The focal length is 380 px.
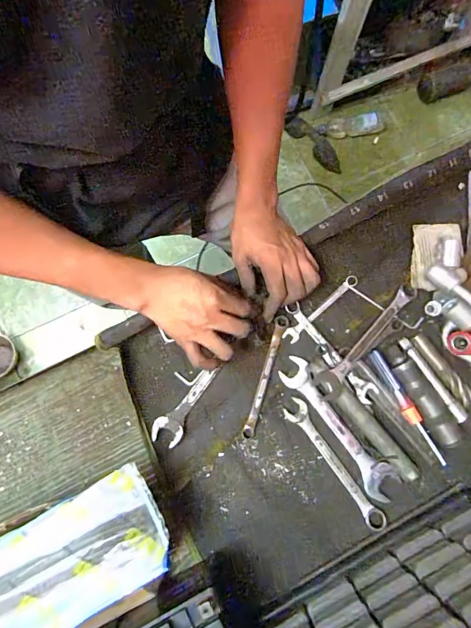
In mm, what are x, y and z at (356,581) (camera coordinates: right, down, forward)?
(129, 286, 408)

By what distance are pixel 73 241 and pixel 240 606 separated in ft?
1.42

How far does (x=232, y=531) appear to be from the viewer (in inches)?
17.74

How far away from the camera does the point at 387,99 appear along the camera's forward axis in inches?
55.18

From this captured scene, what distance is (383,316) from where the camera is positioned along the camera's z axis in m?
0.49

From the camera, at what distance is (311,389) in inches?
19.14

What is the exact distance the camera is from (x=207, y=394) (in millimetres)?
489

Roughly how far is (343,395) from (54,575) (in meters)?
0.36

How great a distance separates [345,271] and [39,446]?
45.4cm

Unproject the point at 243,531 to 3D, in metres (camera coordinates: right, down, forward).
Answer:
(0.009, 0.257, 0.450)

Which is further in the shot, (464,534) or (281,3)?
(464,534)

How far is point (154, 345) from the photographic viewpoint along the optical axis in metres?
0.51

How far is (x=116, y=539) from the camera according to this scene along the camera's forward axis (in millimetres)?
381

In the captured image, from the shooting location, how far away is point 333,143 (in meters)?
1.36

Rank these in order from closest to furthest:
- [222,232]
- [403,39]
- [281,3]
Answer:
[281,3]
[222,232]
[403,39]

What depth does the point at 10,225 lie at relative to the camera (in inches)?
14.15

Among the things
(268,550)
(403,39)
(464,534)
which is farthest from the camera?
(403,39)

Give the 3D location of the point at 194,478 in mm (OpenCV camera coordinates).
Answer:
(-50, 201, 465)

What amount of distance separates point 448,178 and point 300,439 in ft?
1.35

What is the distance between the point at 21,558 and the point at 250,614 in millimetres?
243

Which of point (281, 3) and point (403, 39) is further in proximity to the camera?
point (403, 39)

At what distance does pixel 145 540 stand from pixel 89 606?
7.2 centimetres

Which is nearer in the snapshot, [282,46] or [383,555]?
[282,46]
